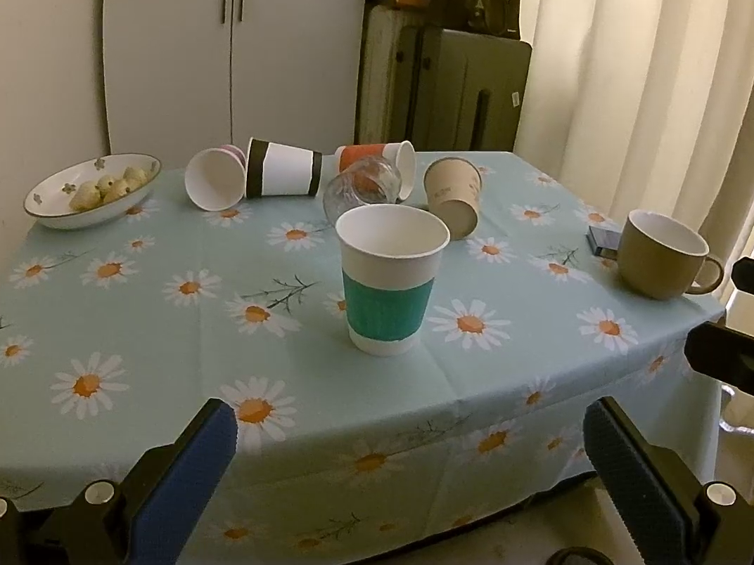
**Question:** After turning the image a quarter turn clockwise, would the brown mug sit above or below the beige paper cup?
[1] above [2] below
**Answer:** [2]

**Question:** Working leftmost-first in the camera view, which should be grasped before the other, the brown mug or the beige paper cup?
[1] the beige paper cup [2] the brown mug
**Answer:** [1]

